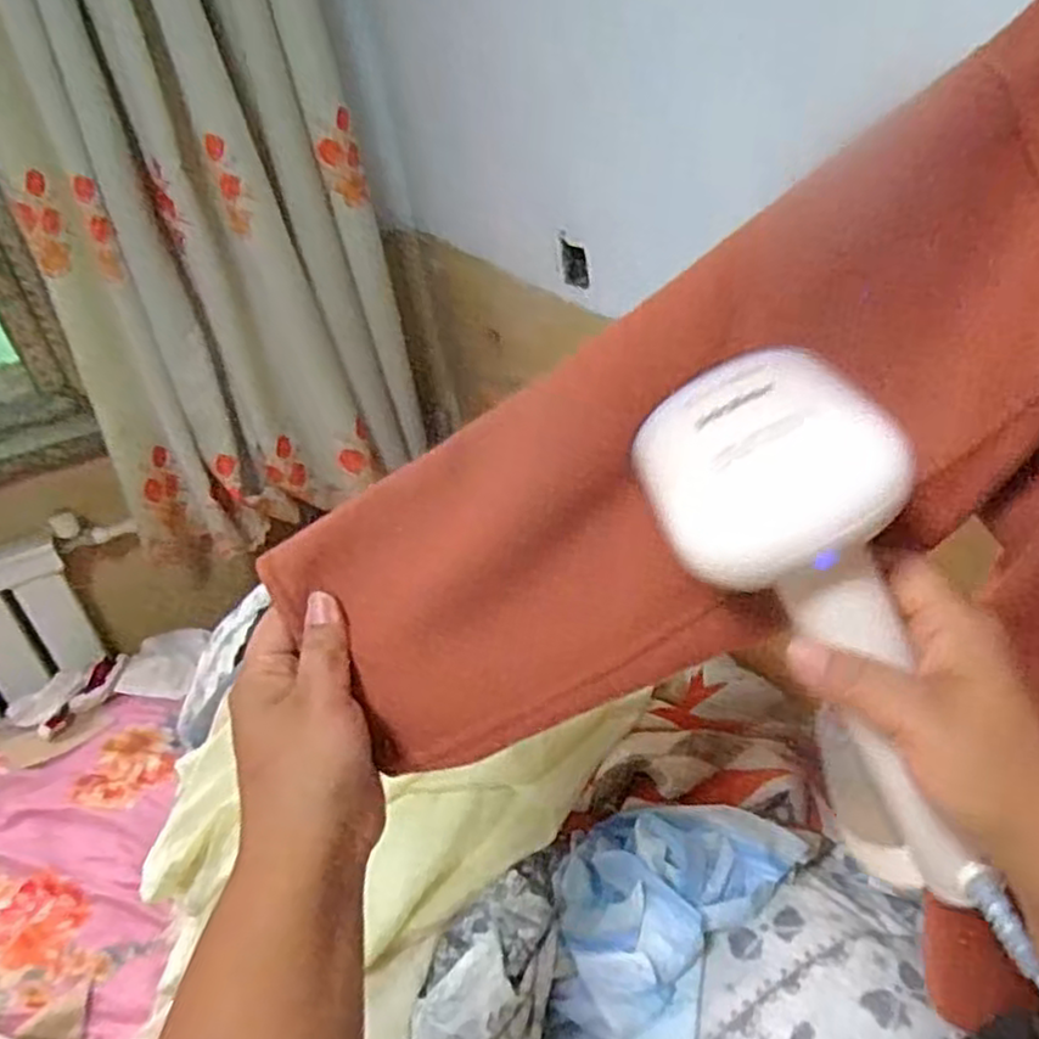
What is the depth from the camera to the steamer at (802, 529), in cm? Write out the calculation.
Edge pixels: (639, 429), (976, 876)
True span across the line of sight ≈ 25.3 cm
Apparent span = √((976 - 639)² + (876 - 429)²) = 560 px
Focal length ≈ 840 px
Distance = focal length × true span / apparent span = 840 × 25.3 / 560 = 38.0 cm
